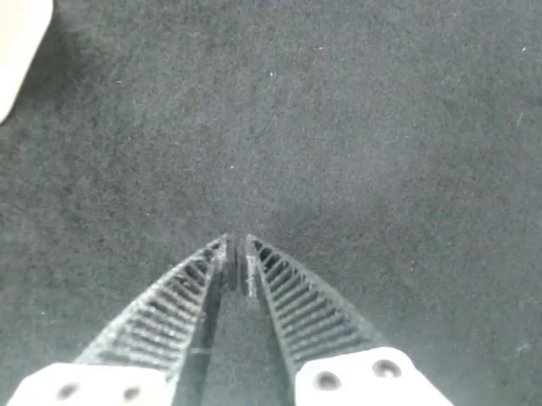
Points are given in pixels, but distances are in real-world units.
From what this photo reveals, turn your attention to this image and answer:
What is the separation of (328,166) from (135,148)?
0.08 meters

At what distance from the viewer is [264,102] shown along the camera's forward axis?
0.537 ft

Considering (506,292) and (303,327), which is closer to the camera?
(303,327)

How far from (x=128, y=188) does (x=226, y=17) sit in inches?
3.22

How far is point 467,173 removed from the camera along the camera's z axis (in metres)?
0.18

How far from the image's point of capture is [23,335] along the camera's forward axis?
0.15 metres

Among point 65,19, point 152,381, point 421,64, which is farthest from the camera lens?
point 421,64

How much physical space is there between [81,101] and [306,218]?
0.10 meters

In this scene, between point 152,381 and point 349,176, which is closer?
point 152,381

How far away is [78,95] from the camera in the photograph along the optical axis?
153 millimetres

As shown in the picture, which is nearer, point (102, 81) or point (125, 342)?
point (125, 342)

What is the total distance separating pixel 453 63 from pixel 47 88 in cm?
17.5

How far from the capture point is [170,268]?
0.16 meters

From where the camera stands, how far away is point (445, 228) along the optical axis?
0.18 m

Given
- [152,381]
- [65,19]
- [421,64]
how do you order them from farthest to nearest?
[421,64]
[65,19]
[152,381]

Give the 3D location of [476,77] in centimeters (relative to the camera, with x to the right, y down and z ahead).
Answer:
(9.7, -5.6, 17.9)

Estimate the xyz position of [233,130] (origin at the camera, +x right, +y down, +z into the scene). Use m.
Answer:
(-0.014, -0.028, 0.162)

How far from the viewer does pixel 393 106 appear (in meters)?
0.17

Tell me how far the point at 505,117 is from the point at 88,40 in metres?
0.19

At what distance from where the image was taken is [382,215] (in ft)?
0.56

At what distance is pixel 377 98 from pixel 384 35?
0.092 ft

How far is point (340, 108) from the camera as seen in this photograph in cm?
16.9

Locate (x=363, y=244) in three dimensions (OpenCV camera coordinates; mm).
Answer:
(43, 21, 170)
